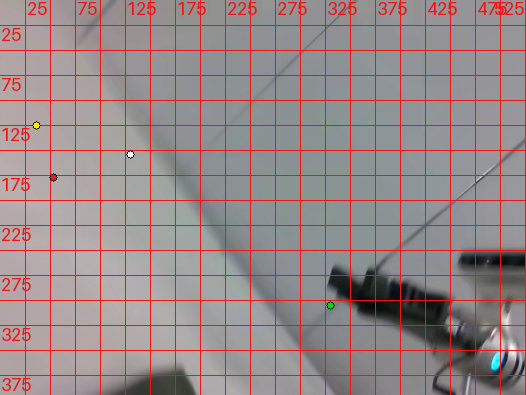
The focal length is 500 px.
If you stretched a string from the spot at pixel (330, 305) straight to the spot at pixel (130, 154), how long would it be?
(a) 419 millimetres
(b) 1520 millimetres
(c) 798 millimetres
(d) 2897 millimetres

(a)

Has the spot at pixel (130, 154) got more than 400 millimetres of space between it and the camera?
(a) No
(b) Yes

(b)

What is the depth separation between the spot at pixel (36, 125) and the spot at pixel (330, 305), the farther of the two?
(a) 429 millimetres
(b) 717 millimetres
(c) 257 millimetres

(c)

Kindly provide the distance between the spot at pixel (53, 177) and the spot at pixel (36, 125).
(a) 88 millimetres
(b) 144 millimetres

(a)

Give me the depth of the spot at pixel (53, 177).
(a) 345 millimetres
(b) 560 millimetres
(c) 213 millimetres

(b)

